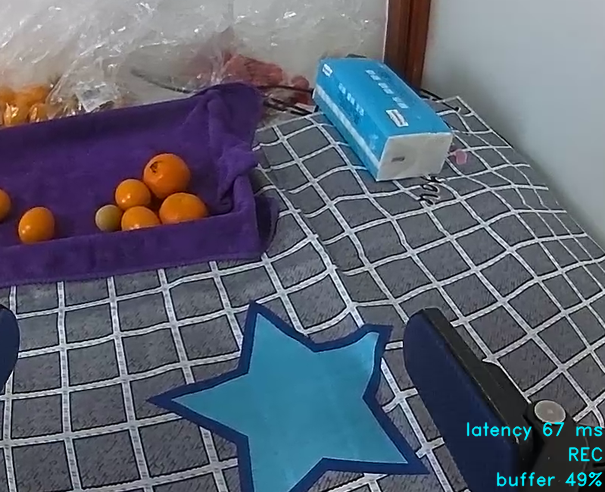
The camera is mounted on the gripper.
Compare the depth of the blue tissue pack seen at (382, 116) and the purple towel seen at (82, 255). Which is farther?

blue tissue pack

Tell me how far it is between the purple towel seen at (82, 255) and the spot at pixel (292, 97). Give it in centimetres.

33.3

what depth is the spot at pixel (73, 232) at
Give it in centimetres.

37.5

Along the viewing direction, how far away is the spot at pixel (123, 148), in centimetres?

46.7

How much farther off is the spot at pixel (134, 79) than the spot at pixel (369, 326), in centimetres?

17.4

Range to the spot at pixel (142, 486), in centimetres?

23.8

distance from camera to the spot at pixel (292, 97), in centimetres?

55.4

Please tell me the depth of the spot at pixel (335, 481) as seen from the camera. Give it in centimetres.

25.7

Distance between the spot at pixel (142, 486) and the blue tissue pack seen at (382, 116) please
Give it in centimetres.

36.4

